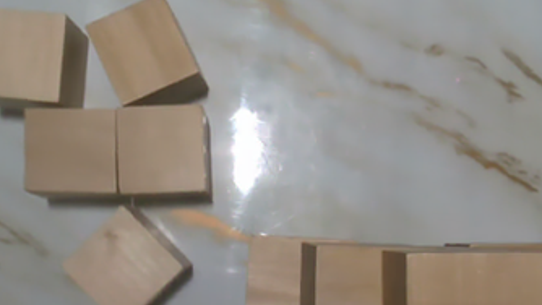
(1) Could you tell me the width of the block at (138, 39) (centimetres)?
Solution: Roughly 5cm.
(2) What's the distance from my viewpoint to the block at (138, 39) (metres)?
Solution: Roughly 0.41m.
